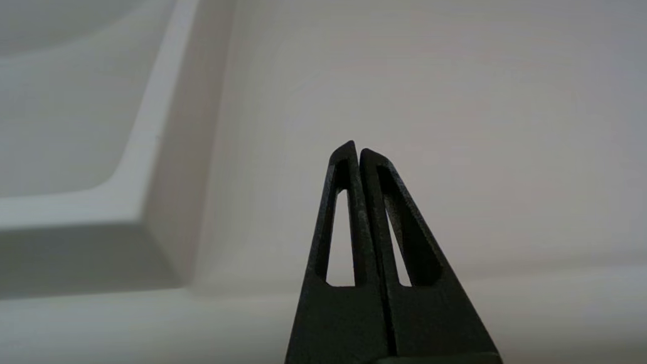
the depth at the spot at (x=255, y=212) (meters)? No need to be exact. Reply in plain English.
The spot at (x=255, y=212) appears at a camera distance of 0.23 m.
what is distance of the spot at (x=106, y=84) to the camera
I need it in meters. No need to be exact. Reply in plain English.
The depth of the spot at (x=106, y=84) is 0.35 m.
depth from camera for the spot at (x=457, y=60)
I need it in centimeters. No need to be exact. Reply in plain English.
The spot at (x=457, y=60) is at a depth of 31 cm.
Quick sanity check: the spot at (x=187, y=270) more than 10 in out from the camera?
no
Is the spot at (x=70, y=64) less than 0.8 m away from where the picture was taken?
yes
